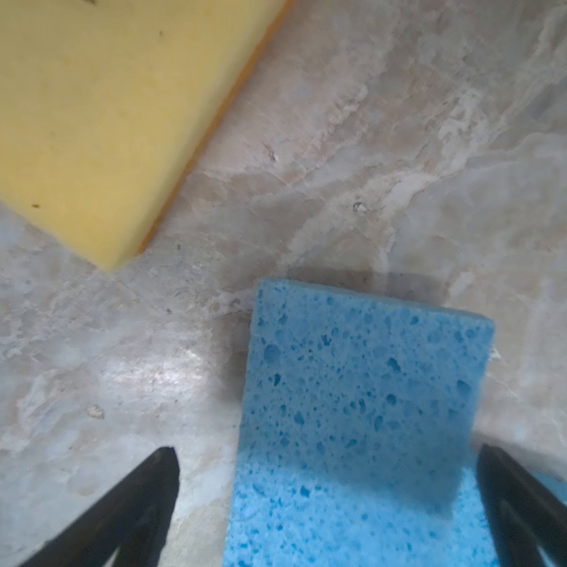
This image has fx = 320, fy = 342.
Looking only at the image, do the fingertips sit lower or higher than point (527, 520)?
higher

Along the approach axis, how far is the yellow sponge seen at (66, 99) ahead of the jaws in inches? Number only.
1.2

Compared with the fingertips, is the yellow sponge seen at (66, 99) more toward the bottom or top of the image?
top

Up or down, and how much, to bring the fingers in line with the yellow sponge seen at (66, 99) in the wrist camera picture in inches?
3.6 up

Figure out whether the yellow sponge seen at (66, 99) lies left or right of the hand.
left

